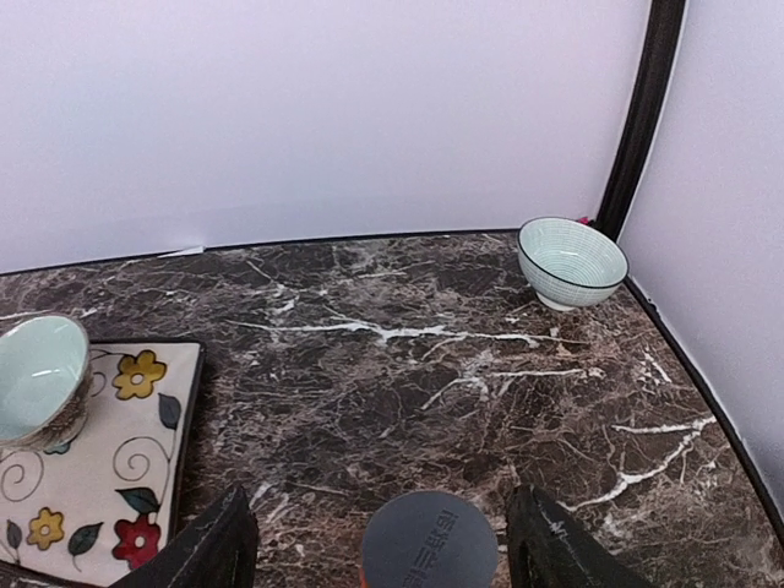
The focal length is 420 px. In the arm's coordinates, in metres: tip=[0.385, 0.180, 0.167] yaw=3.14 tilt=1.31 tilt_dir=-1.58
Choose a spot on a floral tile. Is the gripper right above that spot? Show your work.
Floral tile: at (88, 502)
Where the gripper would land: (378, 558)
Gap right in the image ~ -0.199 m
Gap up in the image ~ 0.034 m
Image right, in the arm's axes = (cos(yaw), sin(yaw)) = (cos(3.14), sin(3.14)) = (-1.000, 0.002)
Image up, in the arm's axes = (-sin(yaw), cos(yaw)) = (-0.002, -1.000)
Move = gap right * image right + gap up * image up = -0.199 * (-1.000, 0.002) + 0.034 * (-0.002, -1.000) = (0.199, -0.034) m
Target = tip + move = (0.385, 0.180) + (0.199, -0.034) = (0.584, 0.146) m
Length of the move = sqrt(0.199**2 + (-0.034)**2) = 0.202 m
Lined up (within 0.02 m)? 0.202 >= 0.02, so no
